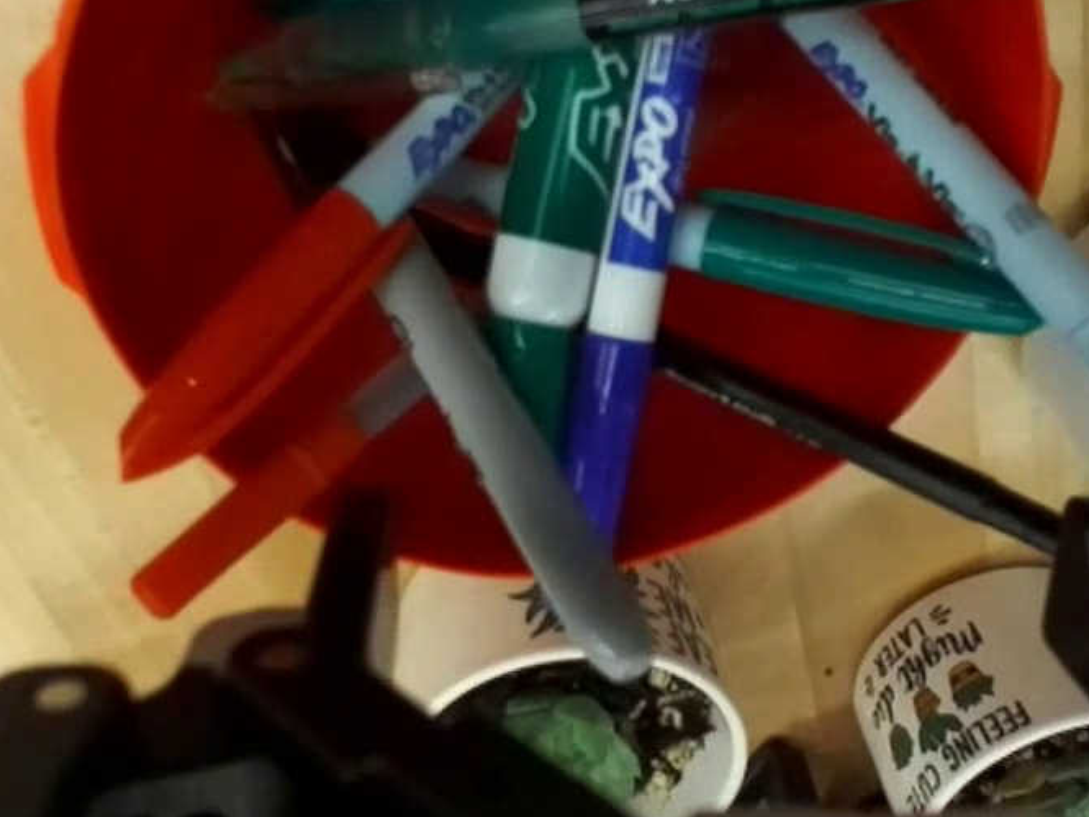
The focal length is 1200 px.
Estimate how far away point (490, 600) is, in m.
0.272
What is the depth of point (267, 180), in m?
0.220
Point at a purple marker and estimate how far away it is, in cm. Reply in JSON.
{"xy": [613, 380], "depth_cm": 19.4}
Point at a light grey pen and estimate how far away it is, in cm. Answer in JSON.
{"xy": [497, 433], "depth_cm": 18.1}
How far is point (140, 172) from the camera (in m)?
0.189
